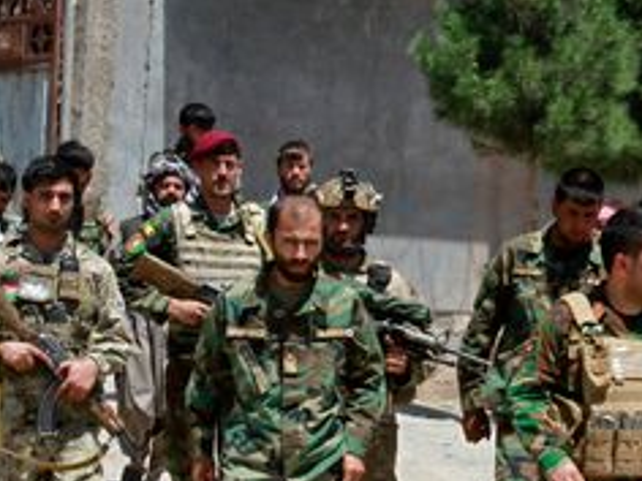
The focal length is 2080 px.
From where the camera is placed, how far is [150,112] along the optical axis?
18.9m

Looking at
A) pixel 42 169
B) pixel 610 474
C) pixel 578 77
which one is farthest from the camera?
pixel 578 77

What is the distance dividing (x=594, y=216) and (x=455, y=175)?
13319mm

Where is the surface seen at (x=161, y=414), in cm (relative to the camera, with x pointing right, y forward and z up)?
(-73, 977, -81)

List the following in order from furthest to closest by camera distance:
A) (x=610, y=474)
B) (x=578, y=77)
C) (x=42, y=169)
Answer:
(x=578, y=77) > (x=42, y=169) > (x=610, y=474)

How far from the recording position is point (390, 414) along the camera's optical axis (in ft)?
25.5

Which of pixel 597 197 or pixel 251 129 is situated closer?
pixel 597 197

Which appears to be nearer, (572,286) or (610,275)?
(610,275)

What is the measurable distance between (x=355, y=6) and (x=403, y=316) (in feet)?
41.7

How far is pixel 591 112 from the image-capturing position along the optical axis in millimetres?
18590

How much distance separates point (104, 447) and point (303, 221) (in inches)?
55.4

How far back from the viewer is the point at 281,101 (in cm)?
1958

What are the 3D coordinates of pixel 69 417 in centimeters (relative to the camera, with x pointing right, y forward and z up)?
(-85, 718, -60)

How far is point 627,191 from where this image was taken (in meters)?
22.0

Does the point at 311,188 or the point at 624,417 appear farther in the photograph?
the point at 311,188

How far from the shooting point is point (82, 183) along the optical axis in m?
9.45

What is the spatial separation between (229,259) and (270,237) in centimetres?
233

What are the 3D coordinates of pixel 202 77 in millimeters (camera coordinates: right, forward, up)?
(-1056, 19099, 1471)

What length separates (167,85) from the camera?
18.9 meters

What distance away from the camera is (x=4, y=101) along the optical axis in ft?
64.7

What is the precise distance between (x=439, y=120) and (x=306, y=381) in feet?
43.8

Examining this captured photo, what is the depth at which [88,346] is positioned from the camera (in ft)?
24.1

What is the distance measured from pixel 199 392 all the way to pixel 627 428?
1.40 meters
